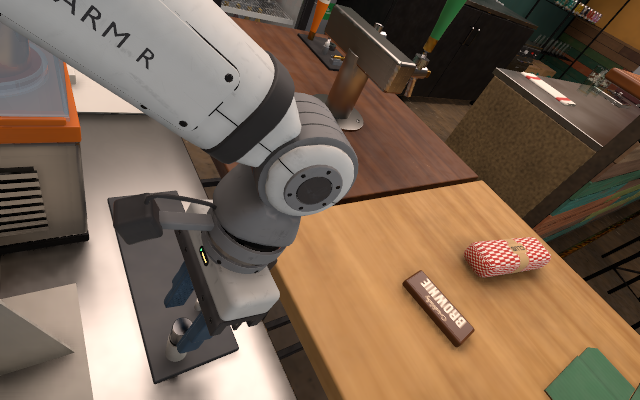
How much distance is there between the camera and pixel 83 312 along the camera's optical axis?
41.0 centimetres

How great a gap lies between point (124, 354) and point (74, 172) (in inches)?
8.29

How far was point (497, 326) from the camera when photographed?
20.93 inches

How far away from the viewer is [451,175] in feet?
2.68

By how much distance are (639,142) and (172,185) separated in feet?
5.06

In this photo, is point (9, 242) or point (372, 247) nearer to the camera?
point (9, 242)

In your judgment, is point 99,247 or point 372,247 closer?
point 99,247

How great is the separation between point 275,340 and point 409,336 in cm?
87.1

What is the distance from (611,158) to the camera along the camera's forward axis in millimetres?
1313

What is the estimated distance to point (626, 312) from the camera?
217.7 cm

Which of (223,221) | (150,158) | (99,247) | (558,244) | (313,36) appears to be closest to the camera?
(223,221)

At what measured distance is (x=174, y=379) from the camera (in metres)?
0.40

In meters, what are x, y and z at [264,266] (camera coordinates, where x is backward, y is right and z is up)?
(-0.292, -0.046, -0.055)

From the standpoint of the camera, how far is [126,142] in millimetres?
620

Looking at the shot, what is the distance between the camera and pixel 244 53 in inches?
6.89

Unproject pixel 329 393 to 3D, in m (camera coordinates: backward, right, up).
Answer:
(-0.394, 0.011, -0.217)

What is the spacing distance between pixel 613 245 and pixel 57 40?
141.91 inches

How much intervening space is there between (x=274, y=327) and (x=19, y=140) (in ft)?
2.85

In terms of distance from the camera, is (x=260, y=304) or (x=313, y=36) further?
(x=313, y=36)

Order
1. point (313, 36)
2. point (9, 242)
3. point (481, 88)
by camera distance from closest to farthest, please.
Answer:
point (9, 242), point (313, 36), point (481, 88)

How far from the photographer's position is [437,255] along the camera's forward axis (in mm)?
595

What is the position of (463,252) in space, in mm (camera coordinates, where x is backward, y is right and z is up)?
(-628, 257, -94)

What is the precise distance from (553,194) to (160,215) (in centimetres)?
165.7
